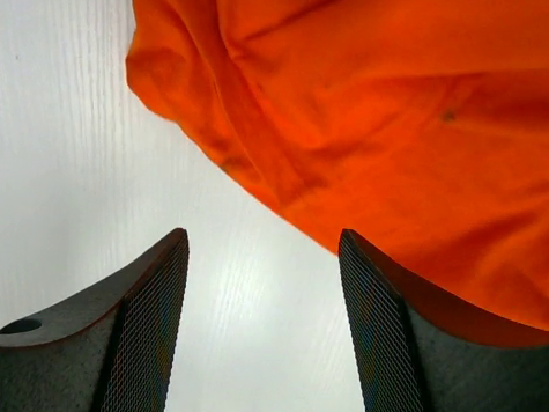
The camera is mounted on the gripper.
distance camera the surface at x=406, y=388
No need to be exact. Around 8 centimetres
From the viewpoint of this shot, is the surface at x=115, y=221 under 50 centimetres away? Reply YES or NO. YES
The surface at x=199, y=238 closer than 50 centimetres to the lens? Reply YES or NO. YES
Less than 30 centimetres from the camera: is that where the surface at x=514, y=112 is? Reply YES or NO. YES
Do you think the surface at x=503, y=56 or the surface at x=168, y=178 is closer to the camera? The surface at x=503, y=56
